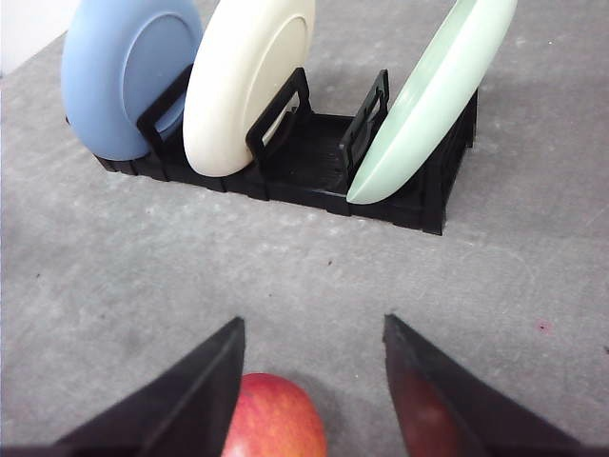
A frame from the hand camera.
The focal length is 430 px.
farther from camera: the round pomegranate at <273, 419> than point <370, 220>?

no

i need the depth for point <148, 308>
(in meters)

0.368 meters

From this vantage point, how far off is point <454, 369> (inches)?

3.6 inches

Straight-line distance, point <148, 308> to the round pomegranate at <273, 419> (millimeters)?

194 millimeters

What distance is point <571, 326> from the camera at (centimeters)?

27.9 centimeters

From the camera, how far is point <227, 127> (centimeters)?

33.4 centimeters

